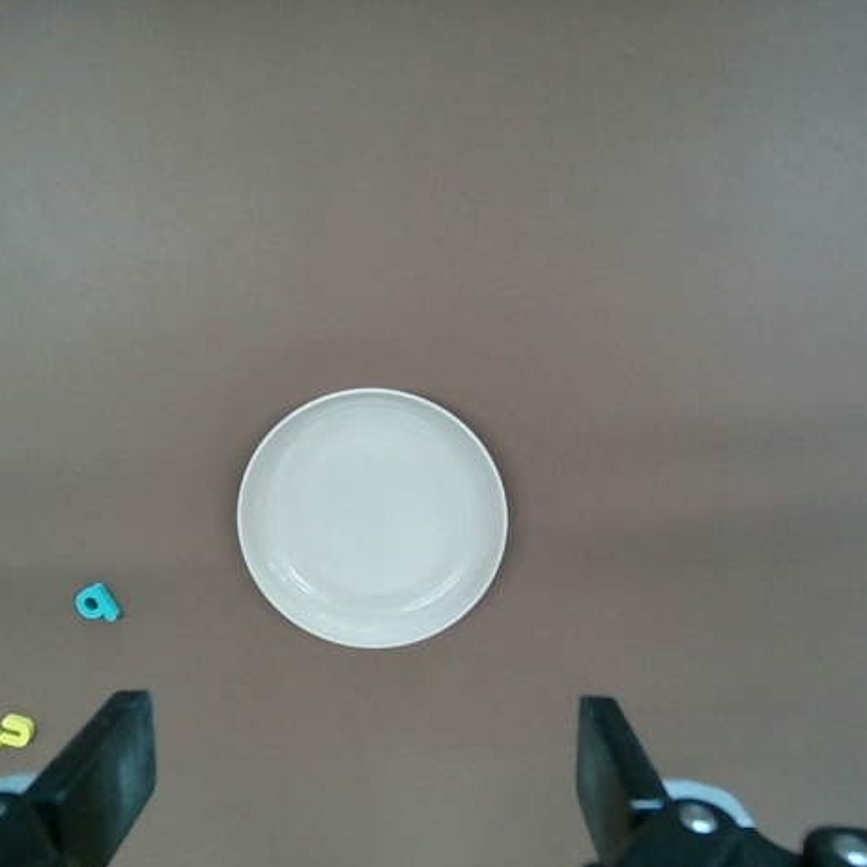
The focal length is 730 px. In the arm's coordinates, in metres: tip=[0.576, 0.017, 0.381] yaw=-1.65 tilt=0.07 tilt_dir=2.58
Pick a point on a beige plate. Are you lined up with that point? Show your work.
Beige plate: at (372, 518)
Spot straight below the gripper: (415, 441)
Error right in the image ≈ -0.034 m
Error up in the image ≈ -0.061 m
Image right, in the arm's axes = (cos(yaw), sin(yaw)) = (cos(-1.65), sin(-1.65)) = (-0.079, -0.997)
Image up, in the arm's axes = (-sin(yaw), cos(yaw)) = (0.997, -0.079)
Move = error right × image right + error up × image up = -0.034 × (-0.079, -0.997) + (-0.061) × (0.997, -0.079) = (-0.058, 0.039) m
Goal = tip + move = (0.576, 0.017) + (-0.058, 0.039) = (0.518, 0.056) m
Distance to move = √((-0.058)² + 0.039²) = 0.070 m
Lined up (within 0.02 m)? 0.070 ≥ 0.02, so no
